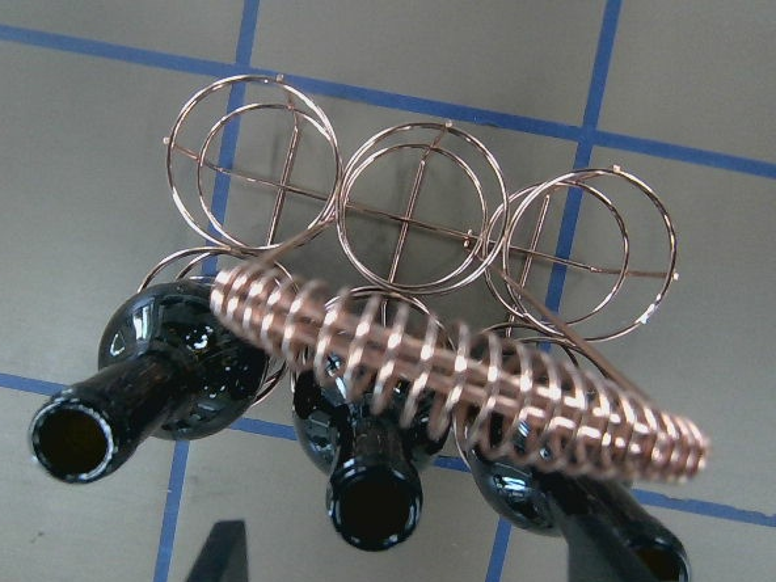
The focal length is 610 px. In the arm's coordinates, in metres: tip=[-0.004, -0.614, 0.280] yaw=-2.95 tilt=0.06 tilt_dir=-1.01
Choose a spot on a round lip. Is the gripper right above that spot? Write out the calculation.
Round lip: pixel (372, 504)
Going straight down, the gripper lands at: (403, 522)
Gap right in the image ≈ -0.009 m
Gap up in the image ≈ 0.006 m
Image right, in the arm's axes = (cos(yaw), sin(yaw)) = (cos(-2.95), sin(-2.95)) = (-0.982, -0.190)
Image up, in the arm's axes = (-sin(yaw), cos(yaw)) = (0.190, -0.982)
Move = gap right × image right + gap up × image up = -0.009 × (-0.982, -0.190) + 0.006 × (0.190, -0.982) = (0.010, -0.004) m
New position = tip + move = (-0.004, -0.614) + (0.010, -0.004) = (0.006, -0.618) m
Distance to move = √(0.010² + (-0.004)²) = 0.011 m
Lined up (within 0.02 m)? 0.011 < 0.02, so yes
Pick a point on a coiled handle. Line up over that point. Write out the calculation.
Coiled handle: pixel (462, 374)
Going straight down, the gripper lands at: (403, 522)
Gap right in the image ≈ 0.007 m
Gap up in the image ≈ 0.052 m
Image right, in the arm's axes = (cos(yaw), sin(yaw)) = (cos(-2.95), sin(-2.95)) = (-0.982, -0.190)
Image up, in the arm's axes = (-sin(yaw), cos(yaw)) = (0.190, -0.982)
Move = gap right × image right + gap up × image up = 0.007 × (-0.982, -0.190) + 0.052 × (0.190, -0.982) = (0.003, -0.052) m
New position = tip + move = (-0.004, -0.614) + (0.003, -0.052) = (-0.001, -0.666) m
Distance to move = √(0.003² + (-0.052)²) = 0.052 m
Lined up before the move (within 0.02 m)? 0.052 ≥ 0.02, so no
